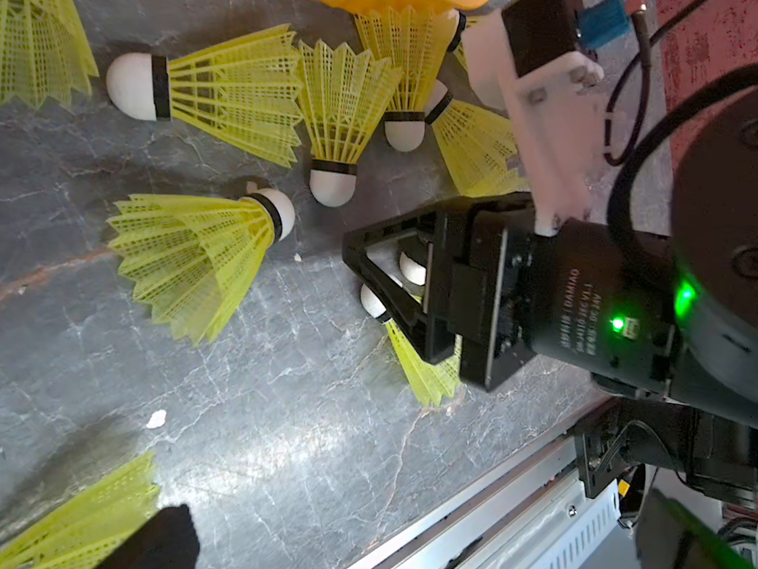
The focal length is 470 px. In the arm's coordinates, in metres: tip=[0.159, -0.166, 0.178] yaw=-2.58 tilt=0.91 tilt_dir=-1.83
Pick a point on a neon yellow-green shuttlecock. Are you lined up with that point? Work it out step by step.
Neon yellow-green shuttlecock: pixel (191, 242)
Where the gripper would land if lowered straight down: (171, 405)
Gap right in the image ≈ -0.003 m
Gap up in the image ≈ 0.069 m
Image right, in the arm's axes = (cos(yaw), sin(yaw)) = (cos(-2.58), sin(-2.58)) = (-0.846, -0.533)
Image up, in the arm's axes = (-sin(yaw), cos(yaw)) = (0.533, -0.846)
Move = gap right × image right + gap up × image up = -0.003 × (-0.846, -0.533) + 0.069 × (0.533, -0.846) = (0.039, -0.057) m
Target = tip + move = (0.159, -0.166) + (0.039, -0.057) = (0.198, -0.223) m
Length of the move = √(0.039² + (-0.057)²) = 0.069 m
Lined up (within 0.02 m)? 0.069 ≥ 0.02, so no
